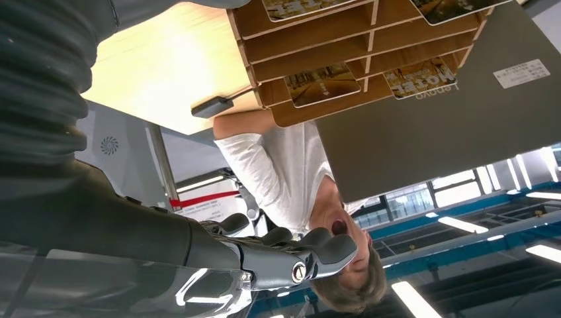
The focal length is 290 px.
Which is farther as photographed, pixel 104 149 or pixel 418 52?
pixel 104 149

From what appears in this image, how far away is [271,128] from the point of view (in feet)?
2.331

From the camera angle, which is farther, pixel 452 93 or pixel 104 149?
pixel 104 149

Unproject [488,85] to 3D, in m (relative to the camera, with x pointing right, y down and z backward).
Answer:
(0.294, -0.109, -0.397)

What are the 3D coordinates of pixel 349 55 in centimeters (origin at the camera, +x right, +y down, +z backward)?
(5.8, -8.8, -23.4)

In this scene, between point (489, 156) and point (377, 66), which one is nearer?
point (377, 66)

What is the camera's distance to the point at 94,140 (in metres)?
1.432

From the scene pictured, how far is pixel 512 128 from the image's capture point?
14.66 inches

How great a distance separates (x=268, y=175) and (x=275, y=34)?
19.06 inches

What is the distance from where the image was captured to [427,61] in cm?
25.7

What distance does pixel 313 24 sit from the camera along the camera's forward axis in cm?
21.4

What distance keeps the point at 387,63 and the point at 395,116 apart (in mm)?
155

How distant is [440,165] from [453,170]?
0.016m

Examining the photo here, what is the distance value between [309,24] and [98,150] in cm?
153.3

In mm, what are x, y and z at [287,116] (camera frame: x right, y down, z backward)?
(8, -47, -286)

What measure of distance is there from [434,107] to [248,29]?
308 mm

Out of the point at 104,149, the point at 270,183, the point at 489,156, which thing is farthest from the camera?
the point at 104,149

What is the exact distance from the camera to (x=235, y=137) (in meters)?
0.640

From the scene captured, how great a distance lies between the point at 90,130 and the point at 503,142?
1.657 m

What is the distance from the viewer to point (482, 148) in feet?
1.208

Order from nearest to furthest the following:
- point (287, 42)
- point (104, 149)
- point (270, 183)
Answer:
point (287, 42) → point (270, 183) → point (104, 149)

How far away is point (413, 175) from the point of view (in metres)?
0.370

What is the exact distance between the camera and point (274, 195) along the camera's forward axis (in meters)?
0.702
